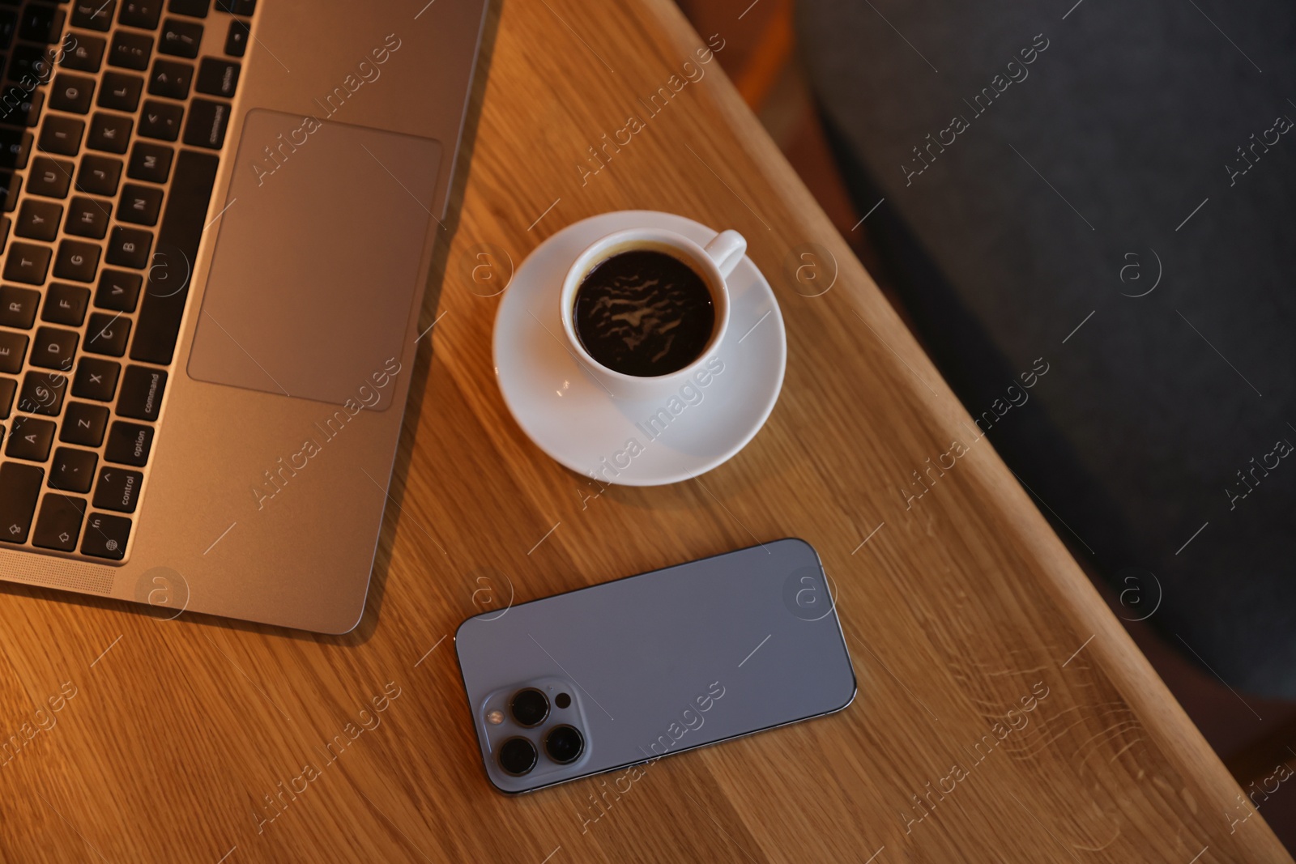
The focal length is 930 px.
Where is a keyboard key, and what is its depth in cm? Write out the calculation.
Location: (175, 257)
Opposite edges: (149, 360), (198, 153)
Size in the image = sqrt((198 - 149)**2 + (360 - 153)**2) = 213 px
True size ~ 9.1 cm
Depth = focal length * true size / size in the image = 930 * 9.1 / 213 = 39.7 cm
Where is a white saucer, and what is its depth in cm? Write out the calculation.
Location: (628, 423)
Opposite edges: (494, 339), (774, 402)
Size in the image = sqrt((774 - 494)**2 + (402 - 339)**2) = 287 px
True size ~ 12.2 cm
Depth = focal length * true size / size in the image = 930 * 12.2 / 287 = 39.5 cm
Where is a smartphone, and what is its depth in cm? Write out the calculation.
Location: (654, 663)
Opposite edges: (471, 710), (836, 621)
Size in the image = sqrt((836 - 471)**2 + (710 - 621)**2) = 376 px
True size ~ 15.9 cm
Depth = focal length * true size / size in the image = 930 * 15.9 / 376 = 39.3 cm
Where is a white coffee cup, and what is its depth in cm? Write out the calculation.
Location: (675, 248)
Opposite edges: (585, 369), (723, 231)
Size in the image = sqrt((723 - 585)**2 + (369 - 231)**2) = 195 px
True size ~ 7.9 cm
Depth = focal length * true size / size in the image = 930 * 7.9 / 195 = 37.7 cm
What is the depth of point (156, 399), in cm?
38.6
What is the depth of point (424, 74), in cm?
41.5
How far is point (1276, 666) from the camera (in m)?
0.525
